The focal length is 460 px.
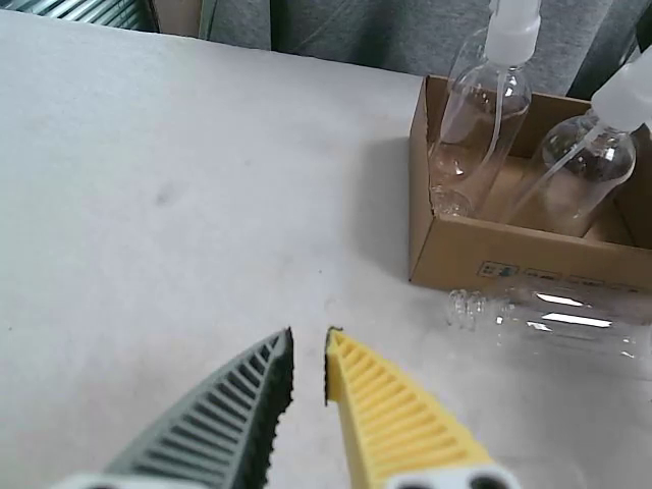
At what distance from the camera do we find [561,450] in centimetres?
20.2

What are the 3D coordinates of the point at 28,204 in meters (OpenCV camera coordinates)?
(-0.171, -0.024, 0.263)

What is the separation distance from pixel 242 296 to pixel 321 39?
1.014 feet

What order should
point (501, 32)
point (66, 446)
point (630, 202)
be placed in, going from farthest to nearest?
point (630, 202)
point (501, 32)
point (66, 446)

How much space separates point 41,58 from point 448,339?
379 mm

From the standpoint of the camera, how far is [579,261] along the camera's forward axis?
227mm

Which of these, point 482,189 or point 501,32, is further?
point 482,189

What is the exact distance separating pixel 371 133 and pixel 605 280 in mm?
192

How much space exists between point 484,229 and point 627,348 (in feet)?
0.350

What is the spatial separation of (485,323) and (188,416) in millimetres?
193

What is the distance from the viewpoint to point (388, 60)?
43.9cm

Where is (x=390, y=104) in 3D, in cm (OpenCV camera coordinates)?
(5.3, -11.9, 38.8)

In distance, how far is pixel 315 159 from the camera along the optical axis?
32.5cm

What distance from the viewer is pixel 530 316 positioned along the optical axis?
0.250m

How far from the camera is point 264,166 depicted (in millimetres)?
313

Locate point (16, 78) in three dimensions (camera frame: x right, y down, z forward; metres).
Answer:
(-0.235, -0.126, 0.347)

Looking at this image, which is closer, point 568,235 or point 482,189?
point 568,235

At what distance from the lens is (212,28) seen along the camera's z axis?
44.1cm

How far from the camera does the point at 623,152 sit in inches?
7.97

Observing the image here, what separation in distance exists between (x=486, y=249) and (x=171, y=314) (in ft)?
0.520

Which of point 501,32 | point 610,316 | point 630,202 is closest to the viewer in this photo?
point 501,32

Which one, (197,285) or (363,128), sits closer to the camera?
(197,285)

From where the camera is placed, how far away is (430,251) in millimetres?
236
